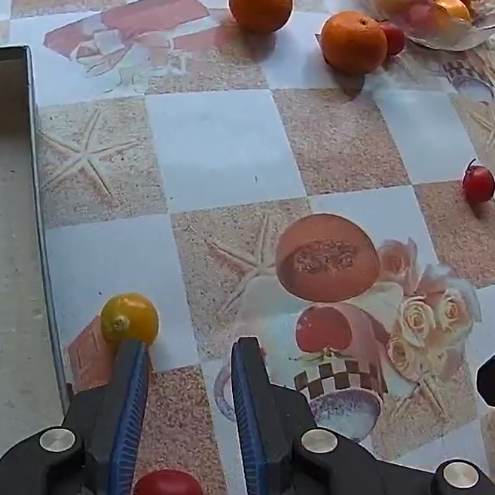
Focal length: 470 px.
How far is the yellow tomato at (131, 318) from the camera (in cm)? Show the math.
Actual size ≈ 2.1 cm
Endpoints: (99, 318), (158, 319)
Size in pixels = √((158 − 99)² + (319 − 318)²) = 59 px
Depth = focal length × actual size ÷ size in pixels = 470 × 2.1 ÷ 59 = 16.7 cm
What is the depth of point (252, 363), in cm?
10.7
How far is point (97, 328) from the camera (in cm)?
17.4
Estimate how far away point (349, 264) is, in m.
0.204
